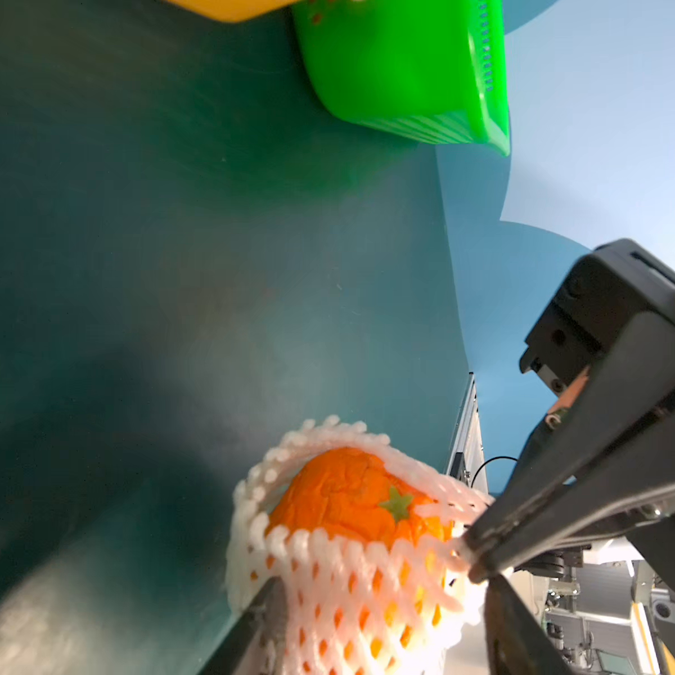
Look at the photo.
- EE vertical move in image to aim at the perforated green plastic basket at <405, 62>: up
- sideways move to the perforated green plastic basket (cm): right: 1
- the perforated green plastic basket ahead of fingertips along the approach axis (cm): 16
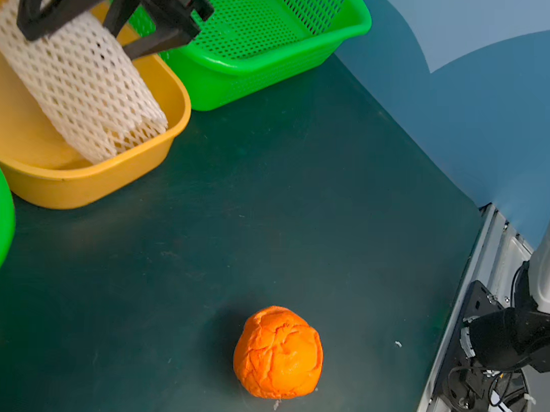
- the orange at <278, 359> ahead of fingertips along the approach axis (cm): 12
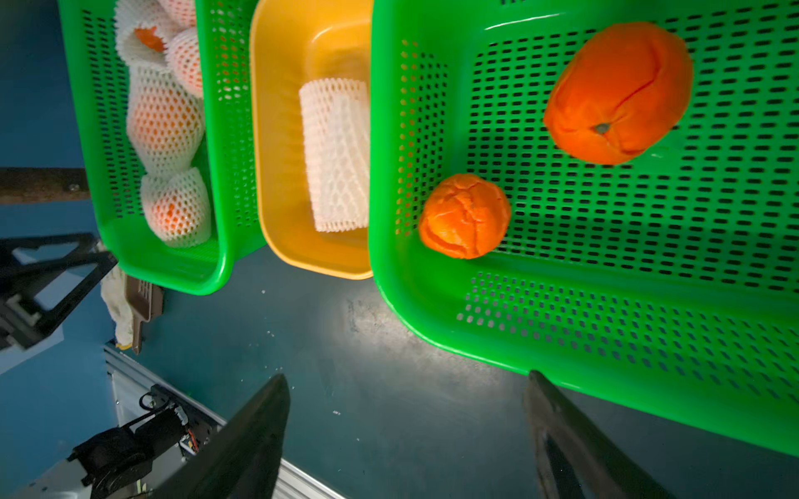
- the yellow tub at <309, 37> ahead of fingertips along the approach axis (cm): 29
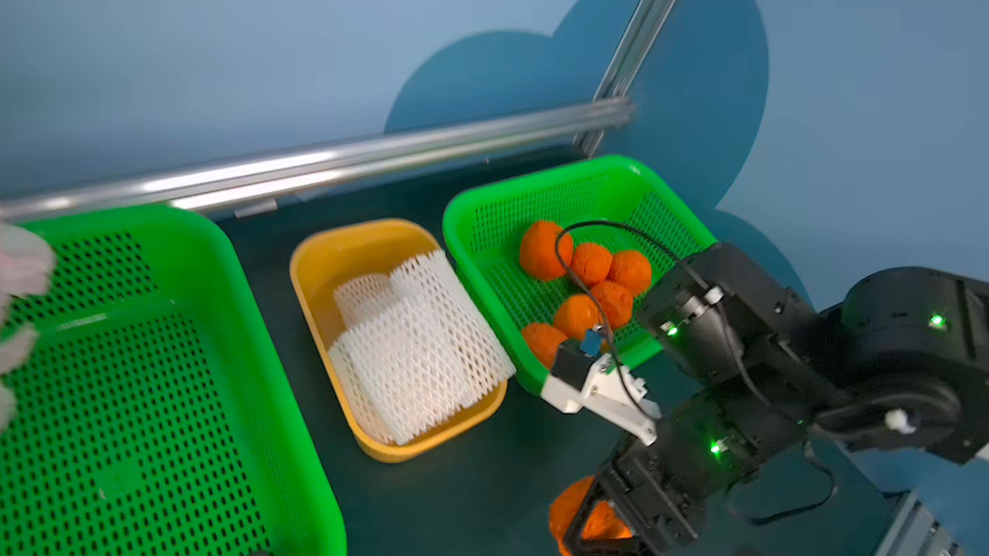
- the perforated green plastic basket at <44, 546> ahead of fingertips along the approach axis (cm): 15
